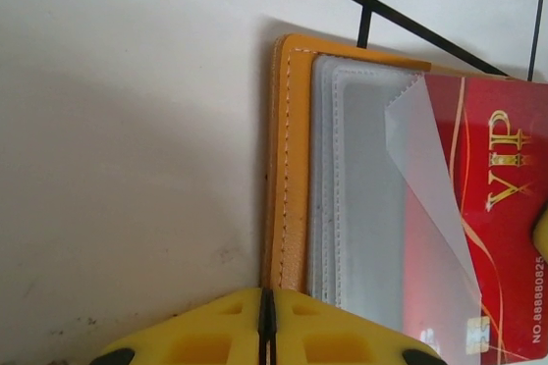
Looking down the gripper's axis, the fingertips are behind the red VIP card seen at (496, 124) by 4 centimeters.
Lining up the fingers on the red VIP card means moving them 7 centimeters to the right and 3 centimeters up.
